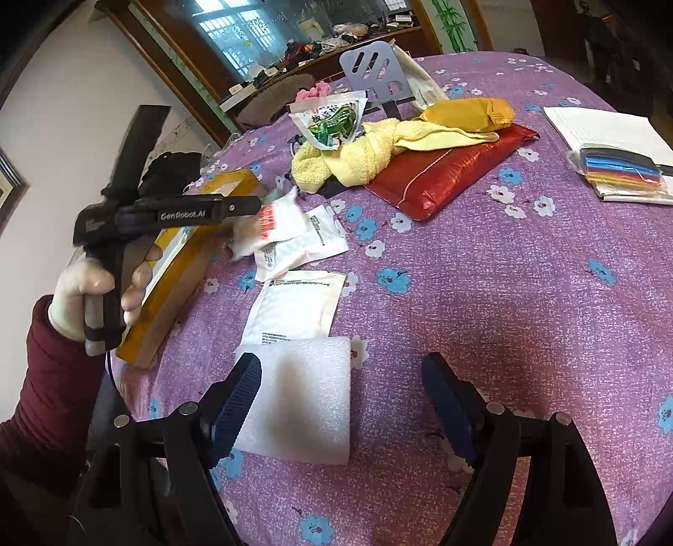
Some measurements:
Question: So how far away from us is the white foam sheet at pixel (x=303, y=395) in this picture? (Unit: inches) Return JSON.
Answer: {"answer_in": 4.8}

Question: So how far away from us is the flat white pouch at pixel (x=299, y=303) in this picture? (Unit: inches) Return JSON.
Answer: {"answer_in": 6.9}

Question: So how far away from us is the spot at (x=306, y=471) in this picture? (Unit: inches) Return JSON.
Answer: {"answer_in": 4.3}

Question: So how far away from us is the spot at (x=396, y=154) in this picture? (Unit: inches) Return JSON.
Answer: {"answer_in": 7.8}

Question: So how far away from us is the spot at (x=215, y=119) in this picture? (Unit: inches) Return JSON.
Answer: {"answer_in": 44.7}

